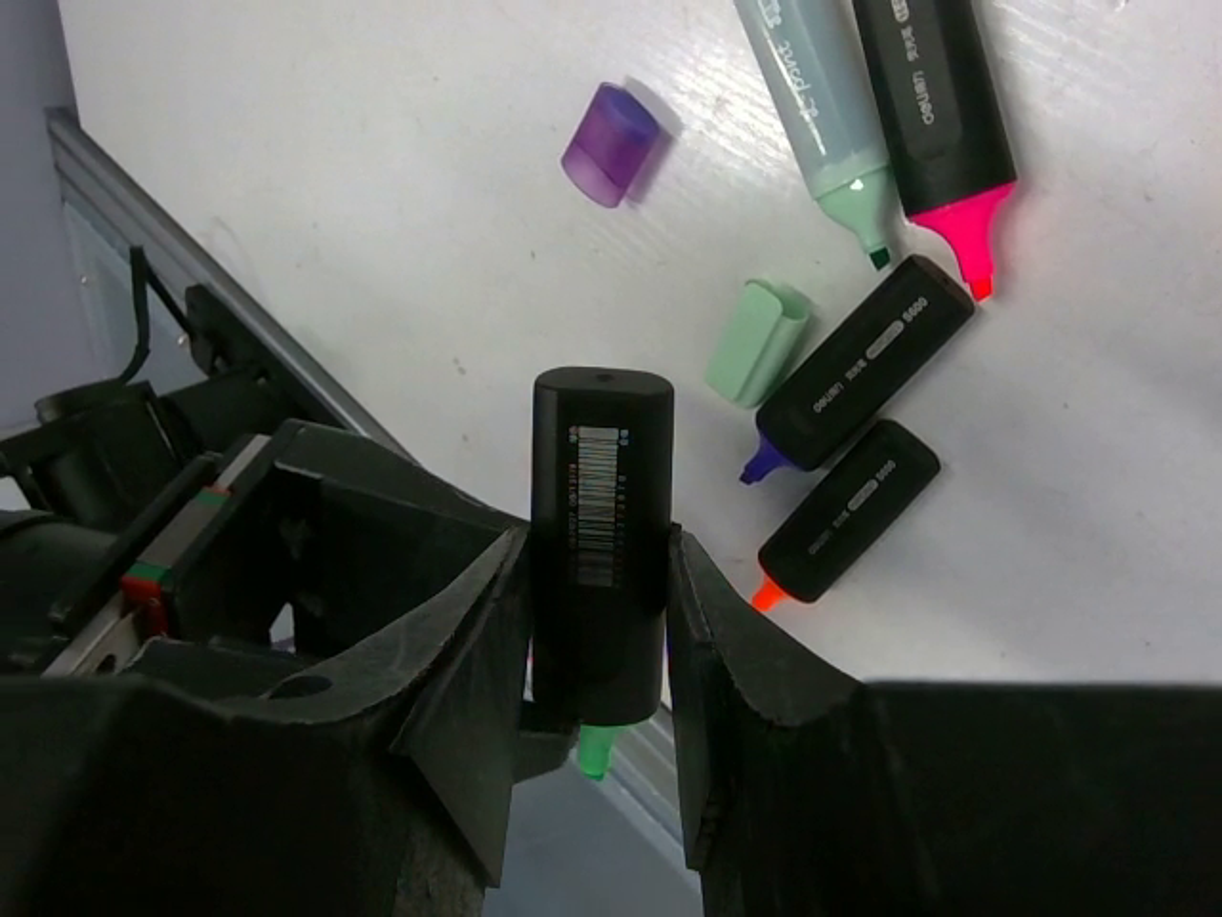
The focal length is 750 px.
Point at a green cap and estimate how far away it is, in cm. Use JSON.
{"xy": [766, 325], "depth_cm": 23.2}
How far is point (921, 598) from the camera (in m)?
0.257
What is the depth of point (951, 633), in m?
0.255
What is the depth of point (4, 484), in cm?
37.1
